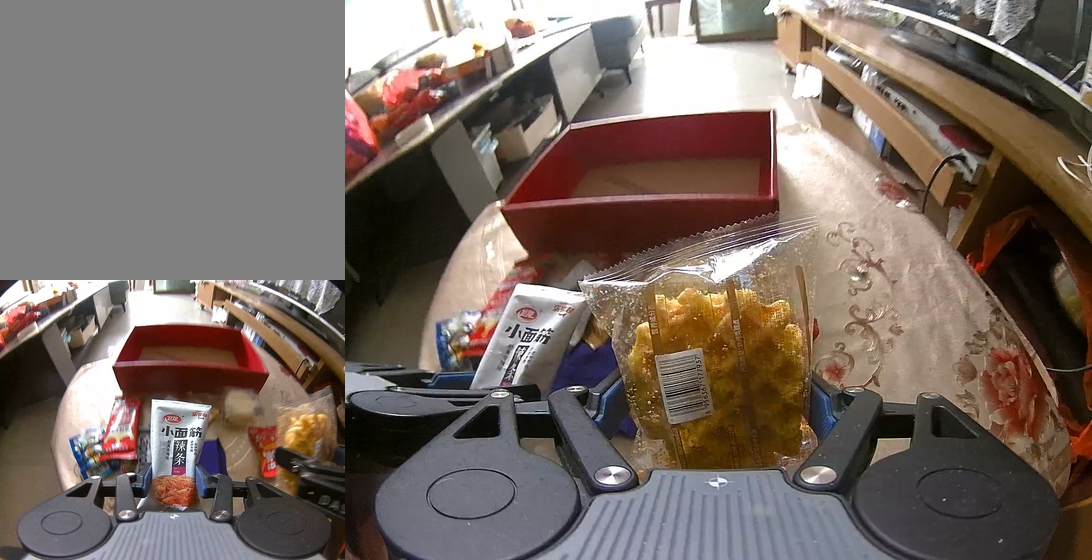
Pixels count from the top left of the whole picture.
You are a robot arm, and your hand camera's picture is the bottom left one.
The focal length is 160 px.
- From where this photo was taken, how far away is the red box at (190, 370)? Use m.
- 0.234 m
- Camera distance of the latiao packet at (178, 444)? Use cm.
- 14.3 cm
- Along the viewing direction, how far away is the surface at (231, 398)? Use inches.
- 9.2 in
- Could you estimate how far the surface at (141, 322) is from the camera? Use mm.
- 1029 mm
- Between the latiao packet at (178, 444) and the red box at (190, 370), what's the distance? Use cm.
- 13.8 cm
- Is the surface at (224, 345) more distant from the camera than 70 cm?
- no
